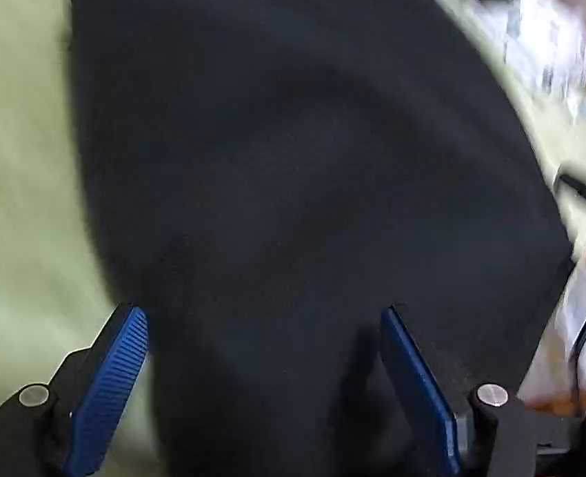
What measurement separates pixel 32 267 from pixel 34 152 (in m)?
0.06

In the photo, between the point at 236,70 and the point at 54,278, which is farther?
the point at 236,70

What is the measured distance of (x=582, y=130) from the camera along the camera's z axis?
0.72 m

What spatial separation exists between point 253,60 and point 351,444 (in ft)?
0.54

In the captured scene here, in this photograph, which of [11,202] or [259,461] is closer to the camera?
[259,461]

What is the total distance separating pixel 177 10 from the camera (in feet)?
0.60

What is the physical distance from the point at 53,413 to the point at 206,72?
15.3 cm

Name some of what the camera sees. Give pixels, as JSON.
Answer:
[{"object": "black pants", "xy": [306, 192]}]

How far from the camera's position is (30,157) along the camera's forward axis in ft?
0.55

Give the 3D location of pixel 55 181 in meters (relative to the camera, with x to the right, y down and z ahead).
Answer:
(-0.107, -0.024, 0.169)

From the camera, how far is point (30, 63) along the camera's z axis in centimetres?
18.5

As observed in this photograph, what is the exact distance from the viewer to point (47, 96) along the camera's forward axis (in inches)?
7.21

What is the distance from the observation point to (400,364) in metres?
0.10

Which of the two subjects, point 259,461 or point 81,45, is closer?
point 259,461

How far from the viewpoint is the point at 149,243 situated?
0.15 meters

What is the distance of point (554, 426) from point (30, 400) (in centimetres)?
10.5

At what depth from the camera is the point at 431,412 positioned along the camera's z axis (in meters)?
0.08

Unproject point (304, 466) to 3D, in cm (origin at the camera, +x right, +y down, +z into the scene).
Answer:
(0.4, 7.1, 11.8)
